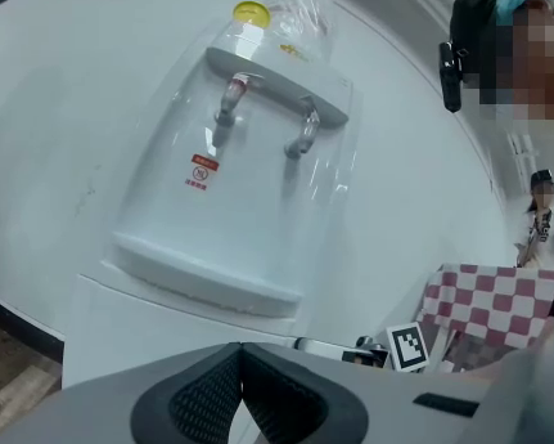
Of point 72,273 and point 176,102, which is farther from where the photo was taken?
point 72,273

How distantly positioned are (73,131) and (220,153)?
45.6 centimetres

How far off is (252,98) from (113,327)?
358mm

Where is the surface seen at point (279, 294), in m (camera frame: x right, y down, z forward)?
(0.004, 0.078, 0.203)

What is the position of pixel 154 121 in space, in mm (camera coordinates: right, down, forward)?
(-137, -125, 193)

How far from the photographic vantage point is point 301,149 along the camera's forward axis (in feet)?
0.834

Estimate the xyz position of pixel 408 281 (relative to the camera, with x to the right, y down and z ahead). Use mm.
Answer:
(576, 234, 766)

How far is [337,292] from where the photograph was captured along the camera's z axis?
1.973 feet

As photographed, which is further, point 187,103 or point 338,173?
point 338,173

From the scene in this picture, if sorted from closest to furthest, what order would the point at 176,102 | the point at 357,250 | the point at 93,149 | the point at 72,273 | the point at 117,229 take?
the point at 117,229 < the point at 176,102 < the point at 72,273 < the point at 93,149 < the point at 357,250

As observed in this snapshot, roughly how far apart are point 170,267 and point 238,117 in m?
0.226

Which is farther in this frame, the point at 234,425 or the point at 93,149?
the point at 93,149

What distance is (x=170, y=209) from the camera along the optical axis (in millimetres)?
213

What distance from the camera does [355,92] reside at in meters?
0.332

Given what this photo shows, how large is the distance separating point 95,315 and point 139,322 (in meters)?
0.052

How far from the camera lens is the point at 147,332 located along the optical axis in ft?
0.510

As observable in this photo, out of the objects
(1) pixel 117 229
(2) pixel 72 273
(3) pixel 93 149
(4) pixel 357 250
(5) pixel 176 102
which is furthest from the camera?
(4) pixel 357 250

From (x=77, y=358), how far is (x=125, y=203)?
198 mm

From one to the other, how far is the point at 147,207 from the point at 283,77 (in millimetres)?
267

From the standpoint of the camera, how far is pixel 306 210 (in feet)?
0.941

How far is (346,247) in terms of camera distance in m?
0.626

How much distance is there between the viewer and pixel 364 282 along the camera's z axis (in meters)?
0.654

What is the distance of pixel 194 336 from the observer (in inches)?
6.92
